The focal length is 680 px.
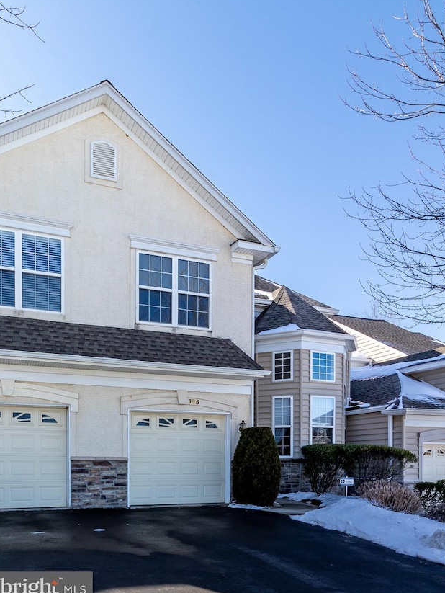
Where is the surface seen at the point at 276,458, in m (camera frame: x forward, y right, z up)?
(14.59, 1.16, -3.50)

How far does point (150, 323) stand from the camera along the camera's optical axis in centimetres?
1528

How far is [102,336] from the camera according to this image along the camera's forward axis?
1427 centimetres

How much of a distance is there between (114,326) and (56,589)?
25.9 ft

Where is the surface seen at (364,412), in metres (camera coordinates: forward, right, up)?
(20.73, 4.36, -3.56)

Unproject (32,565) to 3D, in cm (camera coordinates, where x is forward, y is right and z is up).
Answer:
(810, -228, -323)

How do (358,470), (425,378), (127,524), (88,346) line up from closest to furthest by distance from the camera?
(127,524) < (88,346) < (358,470) < (425,378)

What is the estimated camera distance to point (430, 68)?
789cm

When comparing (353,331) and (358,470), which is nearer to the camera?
(358,470)

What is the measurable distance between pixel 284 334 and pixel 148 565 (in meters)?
11.4

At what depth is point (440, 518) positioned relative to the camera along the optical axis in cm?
1263

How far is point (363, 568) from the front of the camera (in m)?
9.28

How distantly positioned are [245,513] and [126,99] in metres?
9.39

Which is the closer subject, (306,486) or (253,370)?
(253,370)

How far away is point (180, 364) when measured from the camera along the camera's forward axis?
47.5 feet

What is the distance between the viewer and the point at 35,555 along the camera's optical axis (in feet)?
28.3

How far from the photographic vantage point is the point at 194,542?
10215 millimetres

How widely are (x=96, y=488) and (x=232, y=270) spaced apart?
604cm

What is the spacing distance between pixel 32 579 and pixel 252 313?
32.9 feet

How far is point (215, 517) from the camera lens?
41.9 ft

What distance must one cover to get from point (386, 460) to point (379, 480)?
1.90 metres

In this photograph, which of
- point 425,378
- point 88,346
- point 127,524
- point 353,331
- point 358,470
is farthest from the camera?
point 353,331

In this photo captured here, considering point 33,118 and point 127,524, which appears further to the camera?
point 33,118
